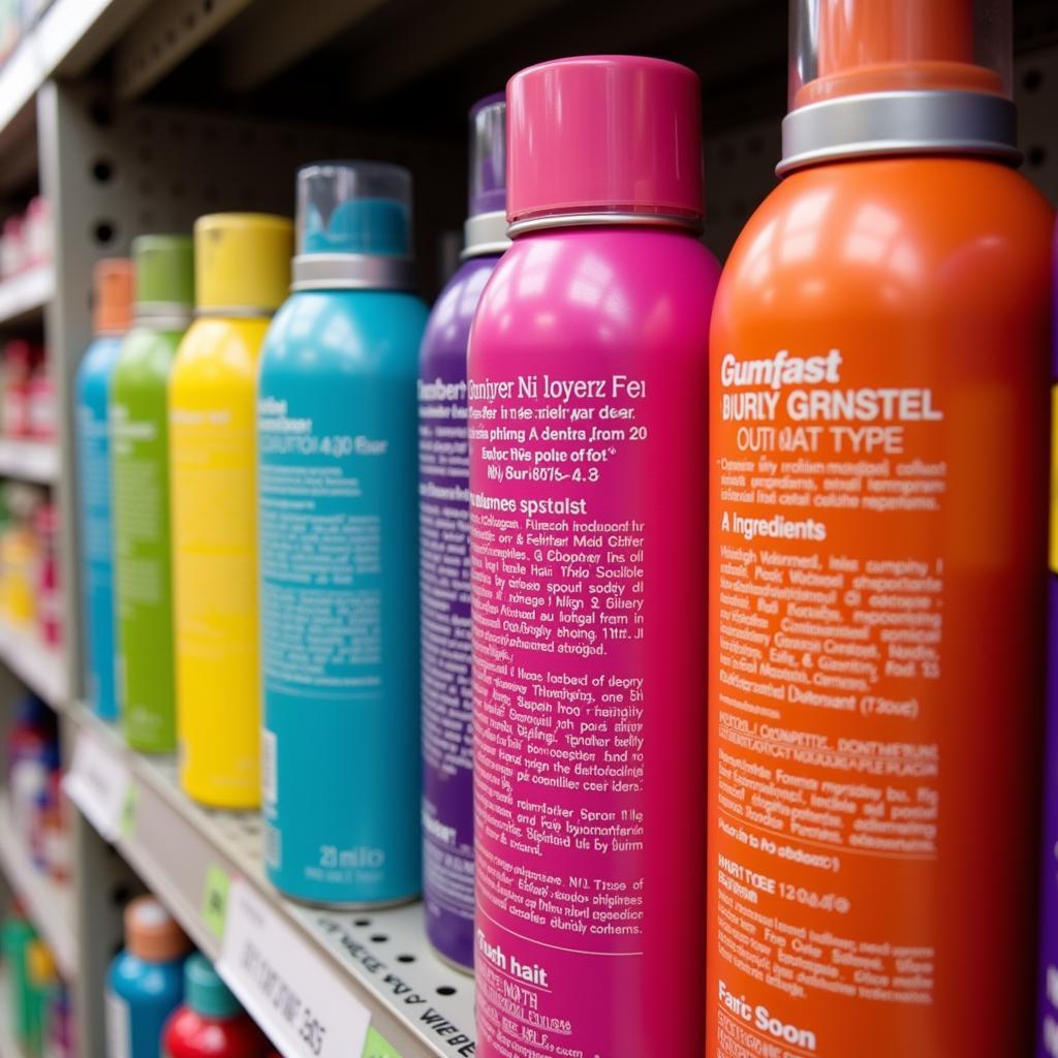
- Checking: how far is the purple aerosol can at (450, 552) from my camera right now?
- 46 centimeters
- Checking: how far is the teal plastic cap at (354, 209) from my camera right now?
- 51 centimeters
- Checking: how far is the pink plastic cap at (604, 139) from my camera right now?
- 39 centimeters
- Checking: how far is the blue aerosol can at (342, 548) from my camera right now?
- 50 centimeters
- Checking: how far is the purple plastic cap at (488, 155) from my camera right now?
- 46 centimeters
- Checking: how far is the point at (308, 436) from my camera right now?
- 50 centimeters
